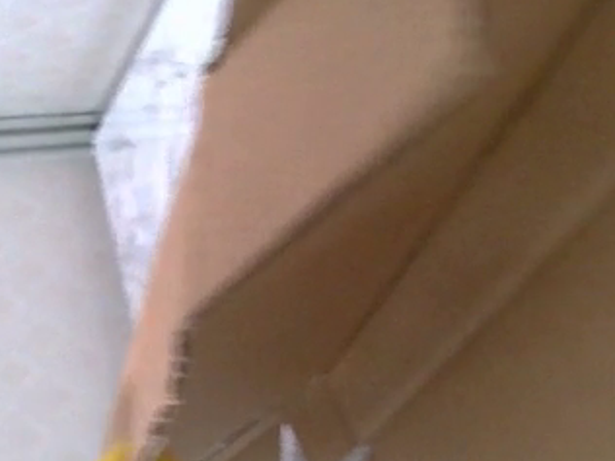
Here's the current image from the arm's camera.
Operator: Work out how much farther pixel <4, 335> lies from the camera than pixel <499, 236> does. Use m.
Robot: 0.456 metres
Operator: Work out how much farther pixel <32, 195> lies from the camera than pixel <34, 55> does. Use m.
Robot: 0.131 metres
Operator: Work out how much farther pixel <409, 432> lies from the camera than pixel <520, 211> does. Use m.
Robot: 0.079 metres
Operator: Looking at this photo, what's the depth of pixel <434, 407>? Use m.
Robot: 0.343 metres
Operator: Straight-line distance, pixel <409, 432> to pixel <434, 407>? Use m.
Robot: 0.028 metres
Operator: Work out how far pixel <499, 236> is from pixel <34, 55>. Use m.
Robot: 0.517 metres
